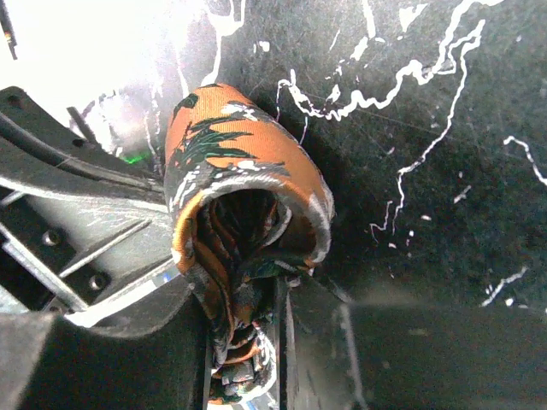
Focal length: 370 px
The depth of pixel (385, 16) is three inches.
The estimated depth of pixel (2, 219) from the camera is six inches.
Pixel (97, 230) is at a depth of six inches.
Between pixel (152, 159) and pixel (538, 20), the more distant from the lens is pixel (152, 159).
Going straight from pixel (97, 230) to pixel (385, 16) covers five inches.
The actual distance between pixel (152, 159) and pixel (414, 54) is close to eight inches.
